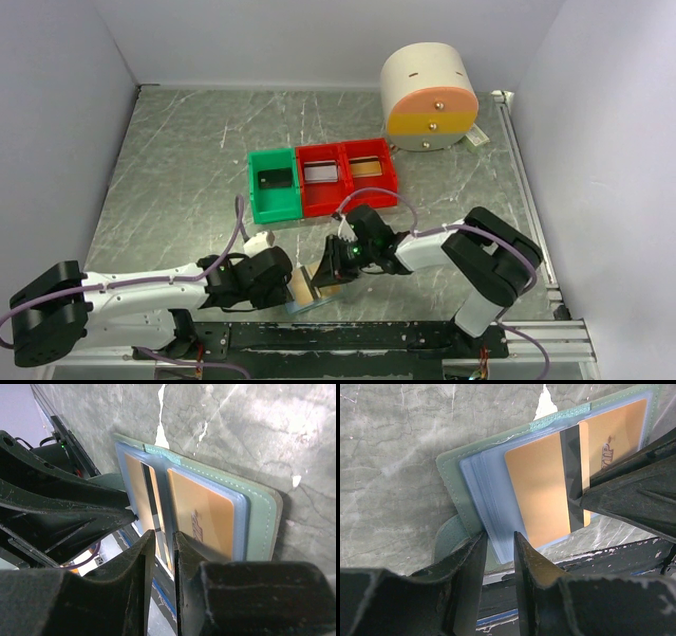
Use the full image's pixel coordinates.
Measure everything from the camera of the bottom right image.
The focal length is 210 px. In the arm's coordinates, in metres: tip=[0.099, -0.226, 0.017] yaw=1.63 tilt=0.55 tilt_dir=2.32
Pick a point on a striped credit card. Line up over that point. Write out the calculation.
Striped credit card: at (536, 489)
Going straight down, the gripper lands at: (506, 533)
Error right in the image ≈ 0.020 m
Error up in the image ≈ 0.034 m
Image right, in the arm's axes = (cos(yaw), sin(yaw)) = (cos(1.63), sin(1.63)) = (-0.059, 0.998)
Image up, in the arm's axes = (-sin(yaw), cos(yaw)) = (-0.998, -0.059)
Move = error right × image right + error up × image up = 0.020 × (-0.059, 0.998) + 0.034 × (-0.998, -0.059) = (-0.035, 0.018) m
Target = tip + move = (0.099, -0.226) + (-0.035, 0.018) = (0.064, -0.208) m
Distance to move = √((-0.035)² + 0.018²) = 0.039 m
Lined up before moving (within 0.02 m)? 0.039 ≥ 0.02, so no
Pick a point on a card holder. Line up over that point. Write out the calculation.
Card holder: at (477, 484)
Going straight down, the gripper lands at: (506, 533)
Error right in the image ≈ -0.019 m
Error up in the image ≈ 0.042 m
Image right, in the arm's axes = (cos(yaw), sin(yaw)) = (cos(1.63), sin(1.63)) = (-0.059, 0.998)
Image up, in the arm's axes = (-sin(yaw), cos(yaw)) = (-0.998, -0.059)
Move = error right × image right + error up × image up = -0.019 × (-0.059, 0.998) + 0.042 × (-0.998, -0.059) = (-0.041, -0.021) m
Target = tip + move = (0.099, -0.226) + (-0.041, -0.021) = (0.058, -0.247) m
Distance to move = √((-0.041)² + (-0.021)²) = 0.046 m
Lined up before moving (within 0.02 m)? 0.046 ≥ 0.02, so no
